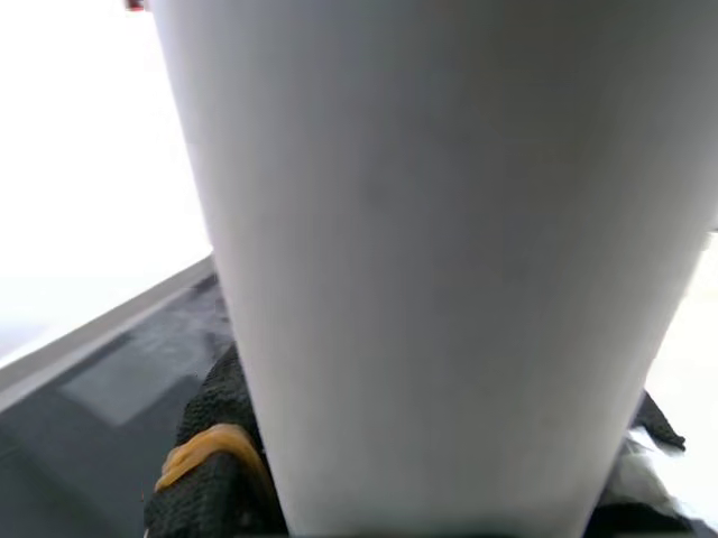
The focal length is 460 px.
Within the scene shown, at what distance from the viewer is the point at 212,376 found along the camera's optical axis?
0.068m

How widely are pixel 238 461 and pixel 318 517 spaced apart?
0.043ft

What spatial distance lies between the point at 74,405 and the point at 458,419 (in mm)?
268

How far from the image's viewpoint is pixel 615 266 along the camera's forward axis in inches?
1.78

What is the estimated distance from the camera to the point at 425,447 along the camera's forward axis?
56mm

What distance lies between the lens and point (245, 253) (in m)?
0.051

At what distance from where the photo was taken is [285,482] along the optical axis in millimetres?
60

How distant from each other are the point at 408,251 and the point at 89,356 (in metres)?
0.300

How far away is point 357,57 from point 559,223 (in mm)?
24

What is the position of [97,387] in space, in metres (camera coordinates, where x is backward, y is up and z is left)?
(-0.260, -0.071, 0.155)

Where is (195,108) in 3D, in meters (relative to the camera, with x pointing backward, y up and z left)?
(-0.046, 0.016, 0.017)

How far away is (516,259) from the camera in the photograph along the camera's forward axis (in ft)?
0.144

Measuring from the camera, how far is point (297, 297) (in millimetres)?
49

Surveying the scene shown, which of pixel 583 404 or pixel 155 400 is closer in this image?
pixel 583 404

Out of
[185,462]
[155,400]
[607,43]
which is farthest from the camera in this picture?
[155,400]

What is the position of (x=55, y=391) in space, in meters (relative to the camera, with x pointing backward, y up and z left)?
(-0.258, -0.073, 0.178)

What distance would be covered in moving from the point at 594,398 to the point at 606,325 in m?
0.011

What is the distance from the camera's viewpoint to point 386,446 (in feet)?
0.187

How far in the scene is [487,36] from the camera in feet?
0.122

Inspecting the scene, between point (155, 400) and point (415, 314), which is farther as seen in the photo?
point (155, 400)

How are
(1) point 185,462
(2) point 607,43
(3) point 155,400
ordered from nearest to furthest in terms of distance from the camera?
(2) point 607,43
(1) point 185,462
(3) point 155,400

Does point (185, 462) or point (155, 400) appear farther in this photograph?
point (155, 400)

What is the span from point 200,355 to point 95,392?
59mm
